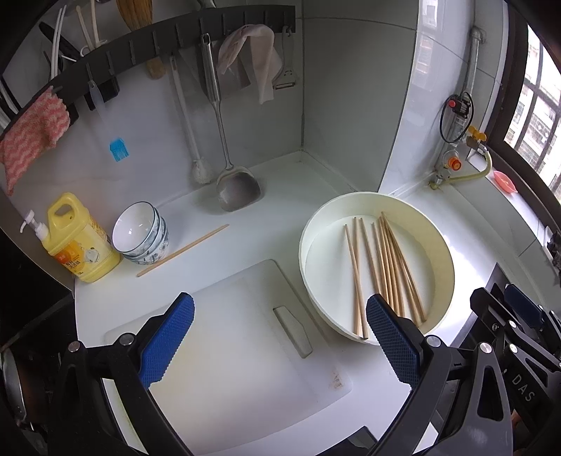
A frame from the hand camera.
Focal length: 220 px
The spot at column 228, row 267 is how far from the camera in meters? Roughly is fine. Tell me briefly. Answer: Somewhere near 0.41 m.
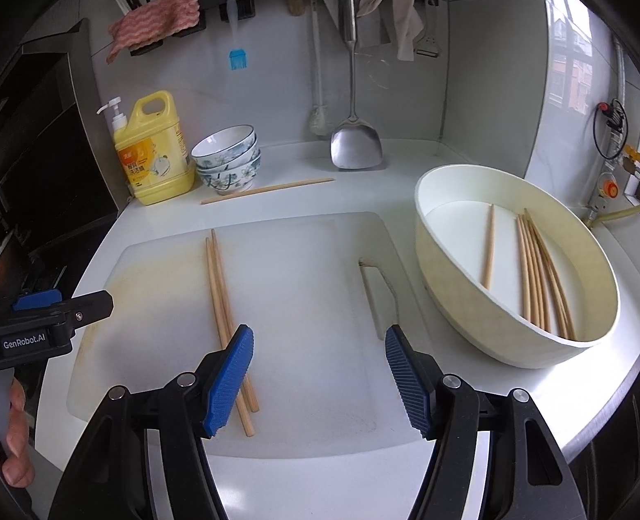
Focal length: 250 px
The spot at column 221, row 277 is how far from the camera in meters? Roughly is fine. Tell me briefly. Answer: Somewhere near 0.26 m.
